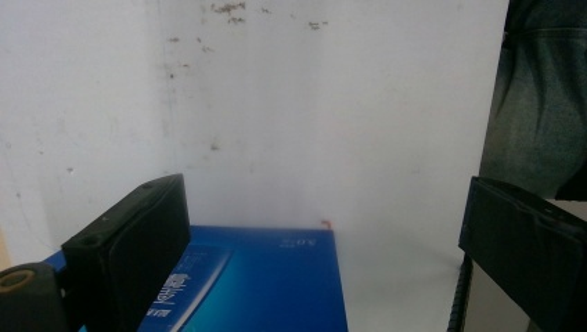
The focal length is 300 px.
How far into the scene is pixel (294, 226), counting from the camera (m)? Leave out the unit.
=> 0.313
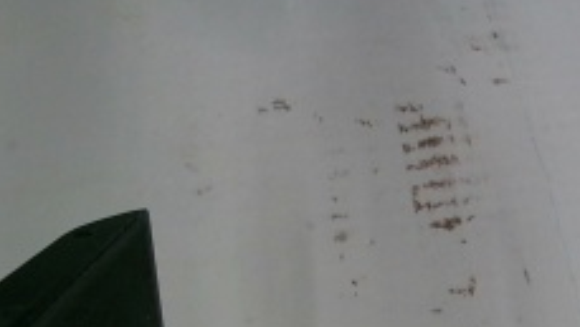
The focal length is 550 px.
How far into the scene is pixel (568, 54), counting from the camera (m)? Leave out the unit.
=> 0.318
